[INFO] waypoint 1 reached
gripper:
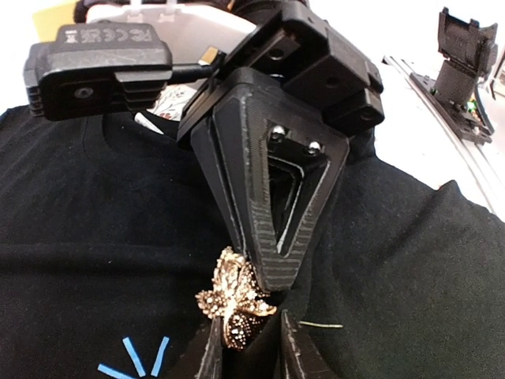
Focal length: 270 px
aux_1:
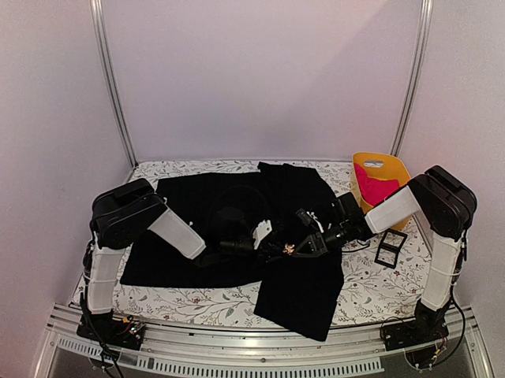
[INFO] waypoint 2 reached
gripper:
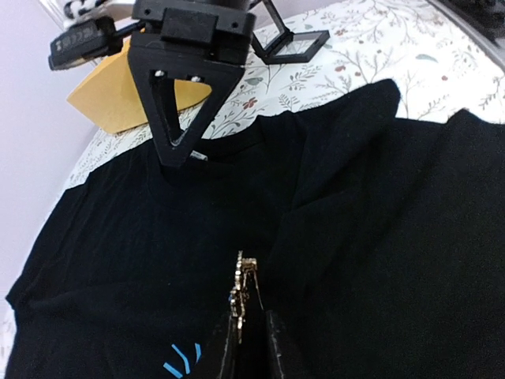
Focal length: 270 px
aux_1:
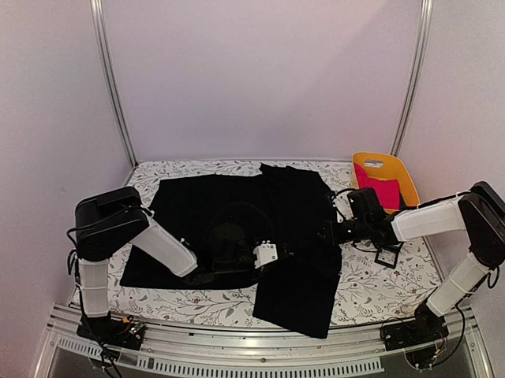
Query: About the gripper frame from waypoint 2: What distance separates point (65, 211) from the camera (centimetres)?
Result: about 36.4 centimeters
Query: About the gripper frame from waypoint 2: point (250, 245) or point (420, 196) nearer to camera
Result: point (420, 196)
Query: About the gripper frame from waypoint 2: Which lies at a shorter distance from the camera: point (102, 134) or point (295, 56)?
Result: point (295, 56)
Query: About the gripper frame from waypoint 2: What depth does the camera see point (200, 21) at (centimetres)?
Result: about 11.5 centimeters
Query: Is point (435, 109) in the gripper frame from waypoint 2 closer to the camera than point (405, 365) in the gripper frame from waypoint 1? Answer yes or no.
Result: no
